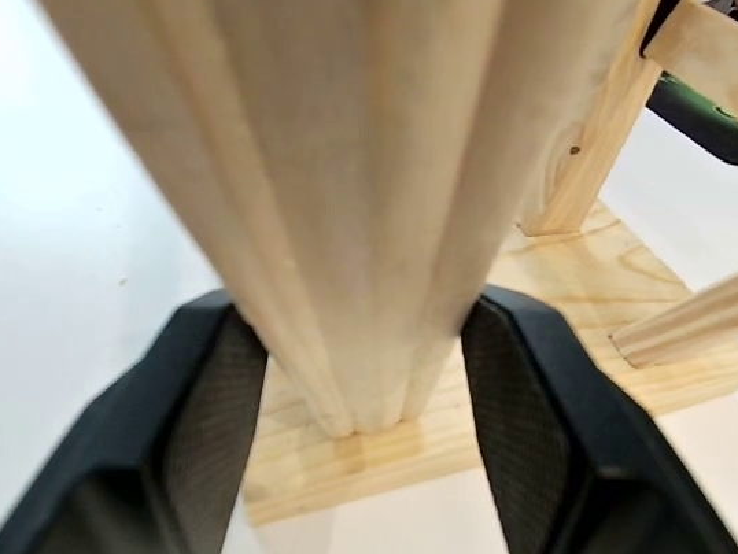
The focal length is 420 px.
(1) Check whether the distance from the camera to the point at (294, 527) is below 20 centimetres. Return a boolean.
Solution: true
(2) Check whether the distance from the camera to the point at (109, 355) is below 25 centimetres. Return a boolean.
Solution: true
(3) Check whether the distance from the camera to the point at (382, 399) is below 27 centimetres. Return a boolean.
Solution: true
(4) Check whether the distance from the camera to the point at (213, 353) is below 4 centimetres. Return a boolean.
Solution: false
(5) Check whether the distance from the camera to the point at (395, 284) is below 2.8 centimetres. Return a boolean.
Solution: false
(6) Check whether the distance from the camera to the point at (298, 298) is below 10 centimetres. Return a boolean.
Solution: true
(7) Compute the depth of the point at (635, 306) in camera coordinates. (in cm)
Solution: approximately 23.4 centimetres
